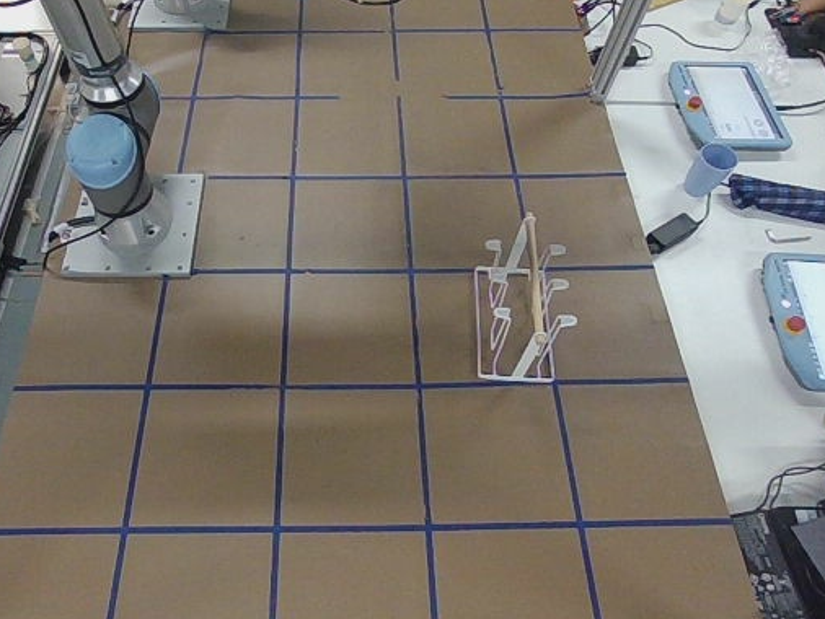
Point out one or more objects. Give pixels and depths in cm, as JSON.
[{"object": "blue plaid pouch", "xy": [775, 199], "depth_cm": 131.0}, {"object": "black laptop", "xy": [807, 567], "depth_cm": 90.3}, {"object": "blue cup on desk", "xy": [716, 160], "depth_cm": 131.2}, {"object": "white cup rack", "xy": [517, 329], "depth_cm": 110.7}]
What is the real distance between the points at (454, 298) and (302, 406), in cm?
35.3
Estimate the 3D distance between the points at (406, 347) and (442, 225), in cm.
28.8
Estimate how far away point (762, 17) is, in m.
1.68
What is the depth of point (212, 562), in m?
0.92
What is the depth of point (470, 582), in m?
0.90
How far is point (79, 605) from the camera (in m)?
0.89
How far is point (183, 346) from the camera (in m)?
1.10
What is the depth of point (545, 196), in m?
1.27
